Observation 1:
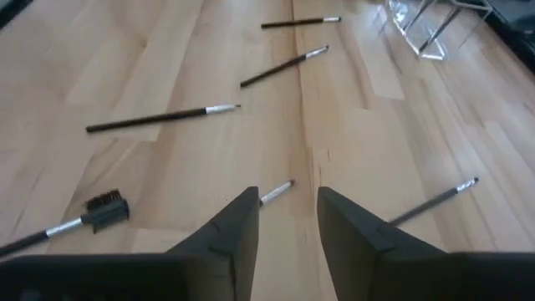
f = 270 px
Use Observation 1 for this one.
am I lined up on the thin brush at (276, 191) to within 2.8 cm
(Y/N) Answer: N
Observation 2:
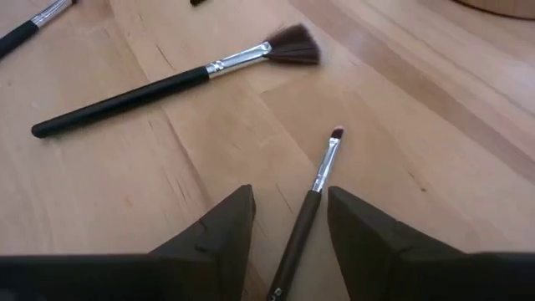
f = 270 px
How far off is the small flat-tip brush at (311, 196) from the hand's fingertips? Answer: approximately 0.9 cm
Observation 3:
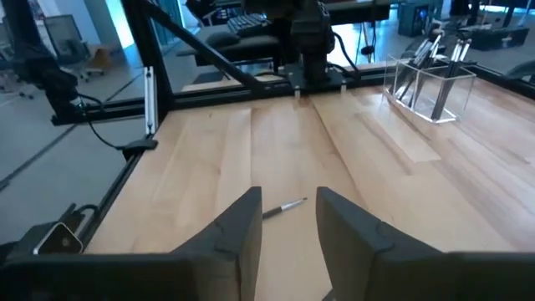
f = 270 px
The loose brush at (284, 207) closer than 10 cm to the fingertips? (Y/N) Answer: N
